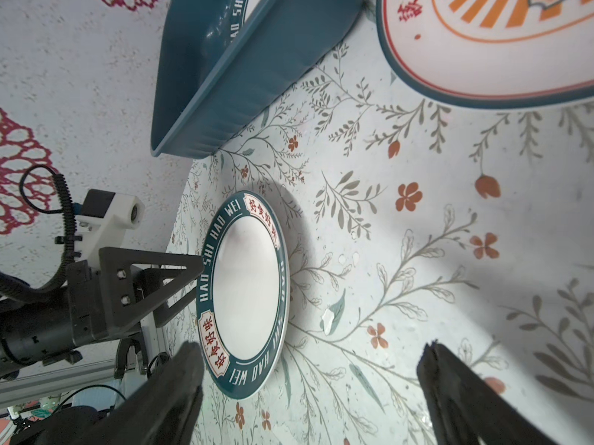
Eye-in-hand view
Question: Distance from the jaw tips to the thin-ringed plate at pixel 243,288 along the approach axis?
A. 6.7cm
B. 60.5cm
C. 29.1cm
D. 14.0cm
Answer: D.

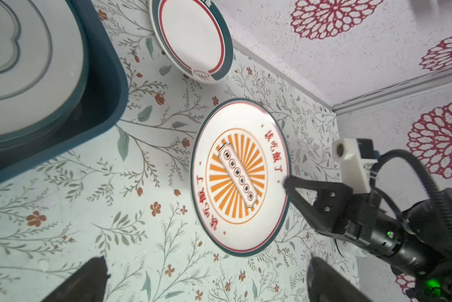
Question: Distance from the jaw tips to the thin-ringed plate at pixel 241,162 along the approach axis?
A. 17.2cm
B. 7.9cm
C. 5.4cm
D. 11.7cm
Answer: A.

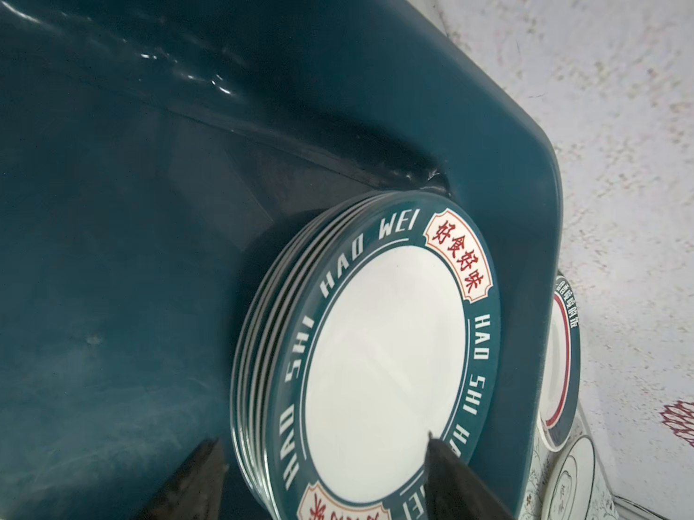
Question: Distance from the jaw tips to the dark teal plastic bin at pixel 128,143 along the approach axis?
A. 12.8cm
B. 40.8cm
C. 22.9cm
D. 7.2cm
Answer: D.

